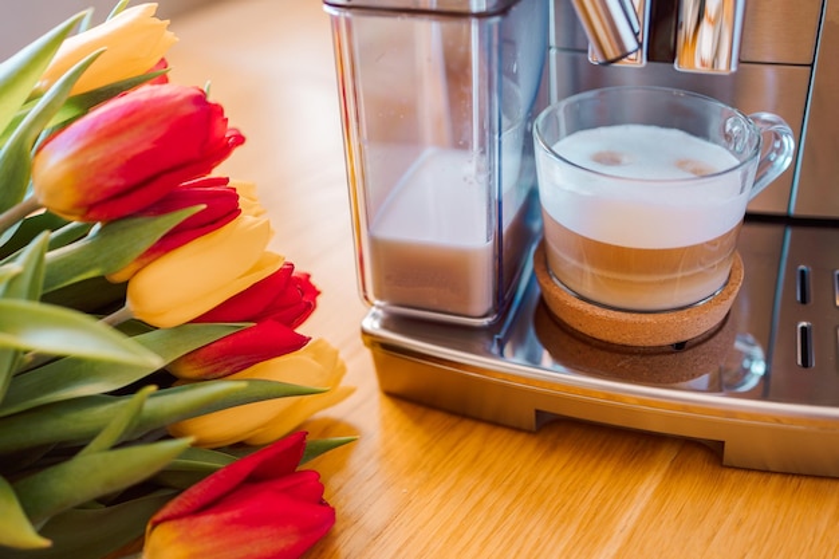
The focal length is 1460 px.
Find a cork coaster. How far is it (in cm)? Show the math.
Pixel: (635, 321)
Edge pixels: (547, 304), (721, 318)
Apparent size = √((721 − 547)² + (318 − 304)²) = 175 px
Actual size ≈ 7.1 cm
Distance from the camera = focal length × actual size / apparent size = 1460 × 7.1 / 175 = 59.2 cm
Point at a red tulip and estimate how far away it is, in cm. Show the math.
Pixel: (132, 153)
Edge pixels: (35, 191), (223, 115)
Apparent size = √((223 − 35)² + (191 − 115)²) = 203 px
Actual size ≈ 6.7 cm
Distance from the camera = focal length × actual size / apparent size = 1460 × 6.7 / 203 = 48.2 cm
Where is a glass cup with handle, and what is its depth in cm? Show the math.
Pixel: (649, 191)
Edge pixels: (544, 247), (783, 121)
Apparent size = √((783 − 544)² + (247 − 121)²) = 270 px
Actual size ≈ 10.8 cm
Distance from the camera = focal length × actual size / apparent size = 1460 × 10.8 / 270 = 58.4 cm
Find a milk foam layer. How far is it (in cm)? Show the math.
Pixel: (642, 187)
Edge pixels: (540, 176), (747, 197)
Apparent size = √((747 − 540)² + (197 − 176)²) = 208 px
Actual size ≈ 8.1 cm
Distance from the camera = focal length × actual size / apparent size = 1460 × 8.1 / 208 = 56.9 cm
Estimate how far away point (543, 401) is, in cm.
59.6
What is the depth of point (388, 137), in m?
0.582
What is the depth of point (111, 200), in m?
0.488
